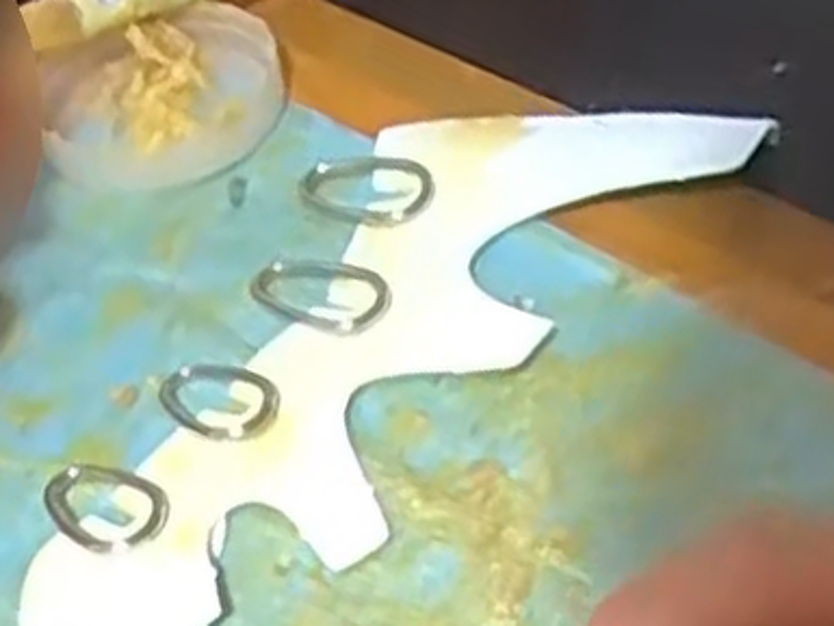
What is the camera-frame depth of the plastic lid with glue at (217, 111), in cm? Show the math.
Edge pixels: (44, 146), (282, 63)
Real span across the line of sight ~ 6.6 cm
Apparent span = sqrt((282 - 44)**2 + (146 - 63)**2) = 252 px
Focal length ~ 1460 px
Depth = focal length * real span / apparent span = 1460 * 6.6 / 252 = 38.2 cm
